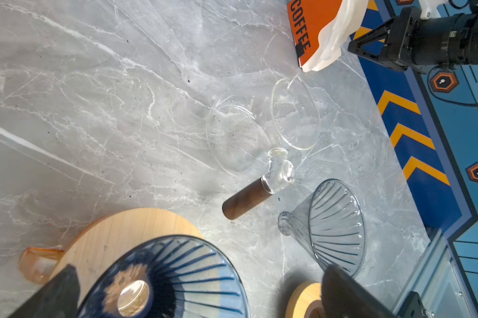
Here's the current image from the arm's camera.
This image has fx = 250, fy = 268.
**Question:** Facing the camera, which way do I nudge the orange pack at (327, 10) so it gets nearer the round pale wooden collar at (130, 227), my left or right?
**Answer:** Right

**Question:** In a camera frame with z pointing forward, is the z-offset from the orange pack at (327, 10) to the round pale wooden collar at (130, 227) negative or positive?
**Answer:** Negative

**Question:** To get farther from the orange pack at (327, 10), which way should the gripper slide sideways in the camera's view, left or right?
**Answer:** Left

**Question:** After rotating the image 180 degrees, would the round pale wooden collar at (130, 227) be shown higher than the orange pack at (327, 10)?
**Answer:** Yes

